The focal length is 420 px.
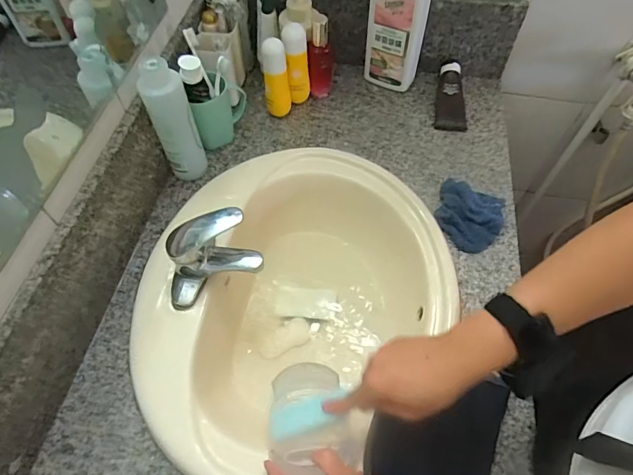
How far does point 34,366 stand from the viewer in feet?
1.574

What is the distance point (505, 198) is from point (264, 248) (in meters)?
0.419

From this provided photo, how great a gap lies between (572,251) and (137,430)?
52.3 cm

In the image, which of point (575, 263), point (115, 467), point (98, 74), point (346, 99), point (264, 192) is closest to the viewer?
point (575, 263)

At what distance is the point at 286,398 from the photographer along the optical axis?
0.530 meters

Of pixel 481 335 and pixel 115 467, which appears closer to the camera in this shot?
pixel 481 335

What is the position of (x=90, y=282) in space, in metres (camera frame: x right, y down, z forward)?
(-0.299, 0.059, 0.562)

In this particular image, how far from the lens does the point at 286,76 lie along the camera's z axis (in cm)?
75.3

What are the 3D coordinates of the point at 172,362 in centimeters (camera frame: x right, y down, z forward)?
(-18.9, 16.4, 55.7)

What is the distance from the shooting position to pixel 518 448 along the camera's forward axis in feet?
1.662

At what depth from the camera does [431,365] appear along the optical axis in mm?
400

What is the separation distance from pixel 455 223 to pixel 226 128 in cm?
42.7

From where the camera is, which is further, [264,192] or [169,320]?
[264,192]

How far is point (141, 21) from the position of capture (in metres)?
0.630

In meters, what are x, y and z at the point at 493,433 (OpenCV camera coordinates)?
(0.216, 0.238, 0.515)

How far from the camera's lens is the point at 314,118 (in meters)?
0.809

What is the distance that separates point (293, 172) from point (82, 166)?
12.61 inches

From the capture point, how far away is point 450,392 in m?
0.389

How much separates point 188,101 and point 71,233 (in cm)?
27.5

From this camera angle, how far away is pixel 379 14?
28.95 inches

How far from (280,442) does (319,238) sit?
371 mm

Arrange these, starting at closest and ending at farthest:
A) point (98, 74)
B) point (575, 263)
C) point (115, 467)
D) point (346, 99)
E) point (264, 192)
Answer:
1. point (575, 263)
2. point (115, 467)
3. point (98, 74)
4. point (264, 192)
5. point (346, 99)

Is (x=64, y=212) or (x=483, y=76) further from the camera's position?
(x=483, y=76)
